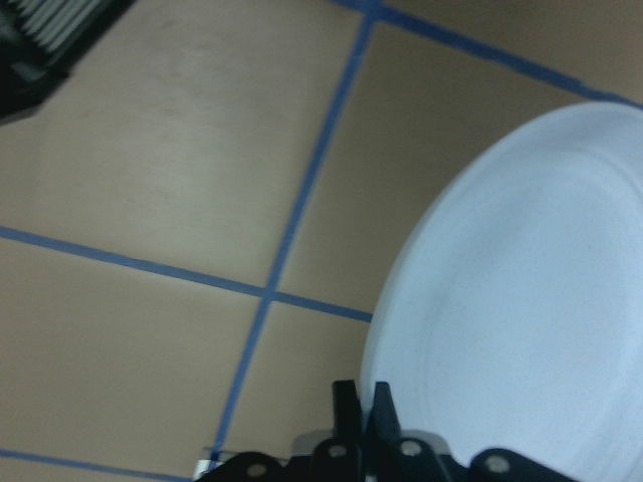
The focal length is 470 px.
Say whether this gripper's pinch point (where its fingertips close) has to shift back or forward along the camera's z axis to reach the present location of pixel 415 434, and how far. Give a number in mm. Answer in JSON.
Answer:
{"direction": "back", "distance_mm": 30}

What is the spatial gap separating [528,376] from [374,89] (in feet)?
0.728

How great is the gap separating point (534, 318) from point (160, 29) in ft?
0.950

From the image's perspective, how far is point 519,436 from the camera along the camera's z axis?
0.724 ft

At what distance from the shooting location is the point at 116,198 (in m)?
0.355

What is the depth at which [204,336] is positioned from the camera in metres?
0.414

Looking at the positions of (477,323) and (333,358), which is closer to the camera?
(477,323)

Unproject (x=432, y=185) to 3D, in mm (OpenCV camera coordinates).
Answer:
(88, -47, 377)

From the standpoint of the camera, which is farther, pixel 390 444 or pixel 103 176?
pixel 103 176

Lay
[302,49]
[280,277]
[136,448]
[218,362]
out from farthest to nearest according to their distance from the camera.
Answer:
[136,448] → [218,362] → [280,277] → [302,49]

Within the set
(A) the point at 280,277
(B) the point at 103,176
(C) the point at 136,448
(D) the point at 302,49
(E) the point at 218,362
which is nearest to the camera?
(D) the point at 302,49

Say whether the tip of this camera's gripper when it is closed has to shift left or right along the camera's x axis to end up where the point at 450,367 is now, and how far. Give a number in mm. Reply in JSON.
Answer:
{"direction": "right", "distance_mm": 42}

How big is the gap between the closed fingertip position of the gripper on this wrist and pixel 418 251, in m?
0.063

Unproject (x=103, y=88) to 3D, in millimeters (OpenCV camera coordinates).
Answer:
(-153, -107, 323)

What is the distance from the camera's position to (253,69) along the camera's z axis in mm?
328

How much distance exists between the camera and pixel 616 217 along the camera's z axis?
21.2cm

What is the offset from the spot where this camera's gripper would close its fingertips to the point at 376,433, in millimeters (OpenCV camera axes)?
(2, -6, -35)

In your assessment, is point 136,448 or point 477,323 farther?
point 136,448

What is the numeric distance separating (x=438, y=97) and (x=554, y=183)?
0.173 metres

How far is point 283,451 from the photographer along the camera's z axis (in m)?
0.480

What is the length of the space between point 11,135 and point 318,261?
0.805 ft

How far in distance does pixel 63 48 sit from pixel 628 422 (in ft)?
1.111

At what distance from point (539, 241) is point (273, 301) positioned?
9.86 inches

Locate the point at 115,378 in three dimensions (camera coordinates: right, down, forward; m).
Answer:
(-0.189, 0.123, 0.422)

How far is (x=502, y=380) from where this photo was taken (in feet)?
0.700

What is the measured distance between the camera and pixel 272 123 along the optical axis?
34.4 cm

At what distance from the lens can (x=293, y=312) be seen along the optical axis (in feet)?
1.356
